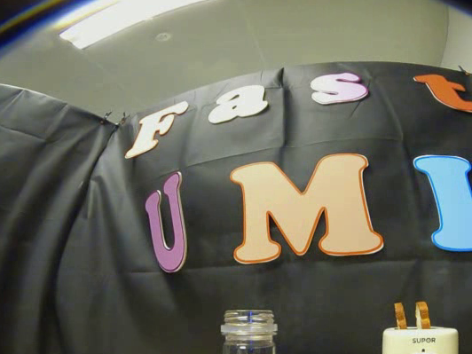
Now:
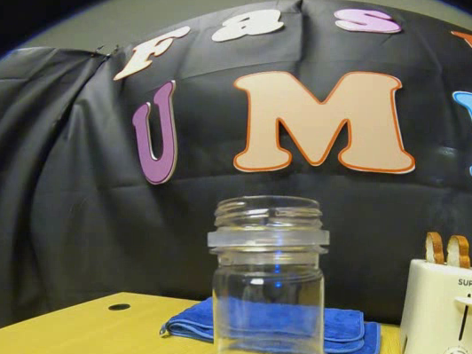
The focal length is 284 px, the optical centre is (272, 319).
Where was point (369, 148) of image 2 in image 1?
[344, 233]
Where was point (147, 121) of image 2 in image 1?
[159, 210]
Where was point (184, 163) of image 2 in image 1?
[193, 254]
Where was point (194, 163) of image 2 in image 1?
[201, 254]
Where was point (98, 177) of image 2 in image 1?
[118, 261]
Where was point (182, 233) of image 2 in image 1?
[192, 318]
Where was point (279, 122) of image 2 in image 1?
[268, 215]
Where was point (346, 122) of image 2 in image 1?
[323, 211]
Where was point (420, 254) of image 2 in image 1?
[393, 322]
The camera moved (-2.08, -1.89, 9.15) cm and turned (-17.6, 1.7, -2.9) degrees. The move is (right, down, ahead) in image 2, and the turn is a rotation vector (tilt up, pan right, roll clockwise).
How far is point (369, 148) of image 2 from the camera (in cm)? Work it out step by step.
Same point in image 1: (344, 233)
Lens distortion: too large to triangulate
Estimated depth ~ 38.7 cm
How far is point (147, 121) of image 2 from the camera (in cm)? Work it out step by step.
Same point in image 1: (159, 210)
Lens distortion: too large to triangulate
Estimated depth ~ 47.8 cm
